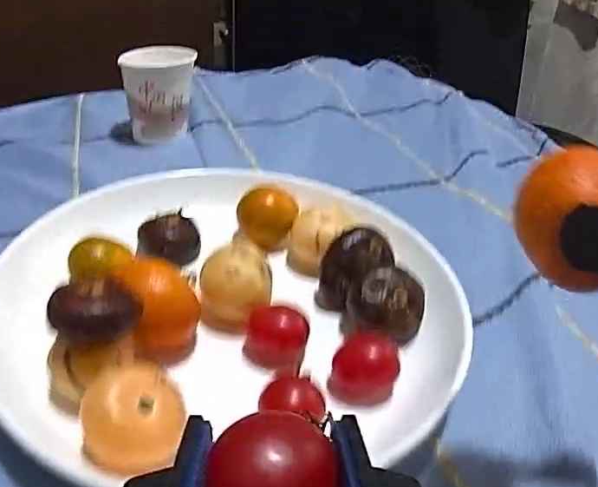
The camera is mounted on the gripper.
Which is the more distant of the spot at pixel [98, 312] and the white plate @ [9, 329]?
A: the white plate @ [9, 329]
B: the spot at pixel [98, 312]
A: the white plate @ [9, 329]

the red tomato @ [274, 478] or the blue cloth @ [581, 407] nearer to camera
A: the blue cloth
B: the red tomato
B: the red tomato

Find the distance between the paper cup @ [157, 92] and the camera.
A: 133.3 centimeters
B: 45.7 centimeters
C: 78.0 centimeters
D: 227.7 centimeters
B: 45.7 centimeters

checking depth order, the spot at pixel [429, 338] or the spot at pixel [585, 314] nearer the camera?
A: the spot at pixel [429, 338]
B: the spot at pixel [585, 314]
A: the spot at pixel [429, 338]

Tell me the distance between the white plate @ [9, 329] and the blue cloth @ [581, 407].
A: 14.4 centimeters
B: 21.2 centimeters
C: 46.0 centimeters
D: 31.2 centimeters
D: 31.2 centimeters

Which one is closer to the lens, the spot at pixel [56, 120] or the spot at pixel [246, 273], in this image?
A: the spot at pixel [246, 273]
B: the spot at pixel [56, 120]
A: the spot at pixel [246, 273]

